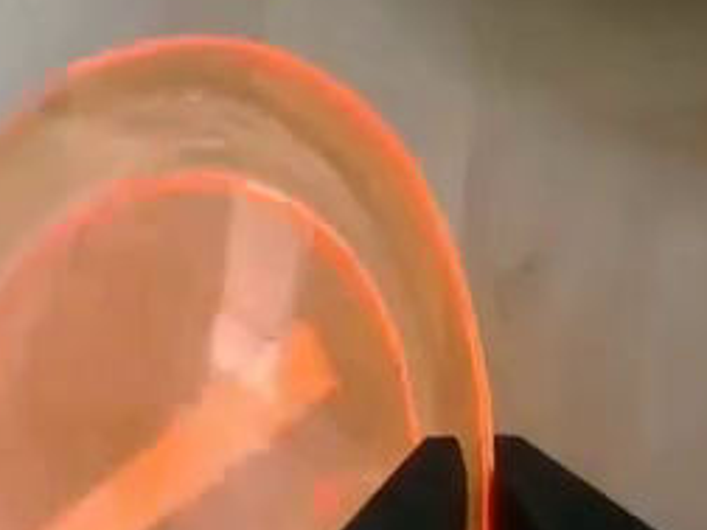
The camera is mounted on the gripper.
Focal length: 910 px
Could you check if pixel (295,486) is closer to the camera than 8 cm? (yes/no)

No.

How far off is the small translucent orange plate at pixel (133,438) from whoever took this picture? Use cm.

15.1 cm or so.

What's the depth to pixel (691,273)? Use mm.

It's 128 mm away.

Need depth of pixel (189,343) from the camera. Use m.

0.153 m from the camera.

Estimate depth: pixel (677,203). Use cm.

Roughly 13.3 cm.

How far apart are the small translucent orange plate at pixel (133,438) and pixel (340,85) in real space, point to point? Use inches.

Straight line: 2.8 in.

